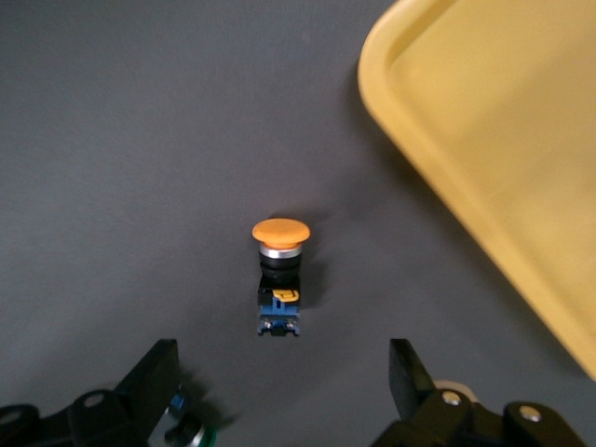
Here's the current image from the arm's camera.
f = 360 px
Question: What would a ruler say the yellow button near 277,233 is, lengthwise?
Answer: About 38 millimeters, I think.

